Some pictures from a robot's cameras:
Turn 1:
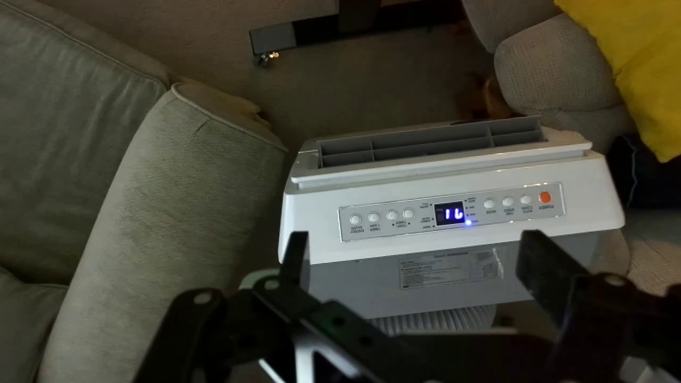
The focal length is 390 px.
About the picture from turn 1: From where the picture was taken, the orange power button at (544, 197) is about 53.7 cm away.
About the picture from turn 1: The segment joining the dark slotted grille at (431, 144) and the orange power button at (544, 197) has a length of 17.3 cm.
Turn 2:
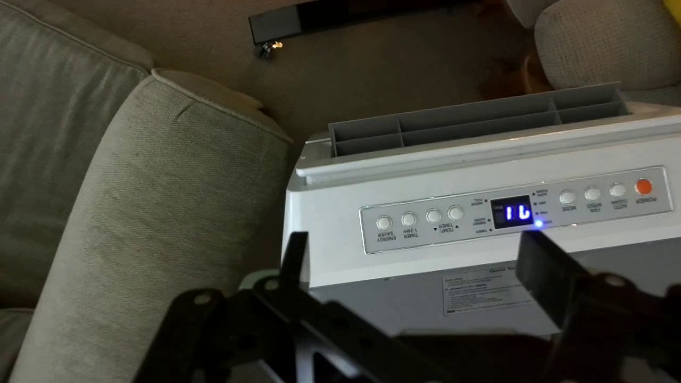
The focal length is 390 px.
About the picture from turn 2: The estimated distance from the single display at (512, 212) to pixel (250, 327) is 34.5 cm.
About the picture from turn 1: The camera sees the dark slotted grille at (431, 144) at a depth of 59.8 cm.
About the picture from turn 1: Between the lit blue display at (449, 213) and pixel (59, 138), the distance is 90.3 cm.
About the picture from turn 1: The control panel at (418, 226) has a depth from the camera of 53.9 cm.
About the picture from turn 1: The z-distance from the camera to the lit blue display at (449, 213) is 53.8 cm.
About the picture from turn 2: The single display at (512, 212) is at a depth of 39.4 cm.
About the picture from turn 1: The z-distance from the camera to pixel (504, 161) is 54.6 cm.
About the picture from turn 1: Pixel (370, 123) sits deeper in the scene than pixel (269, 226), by 55.1 cm.
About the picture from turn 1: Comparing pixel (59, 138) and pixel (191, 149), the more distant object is pixel (59, 138).
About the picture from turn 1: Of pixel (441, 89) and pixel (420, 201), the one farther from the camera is pixel (441, 89).
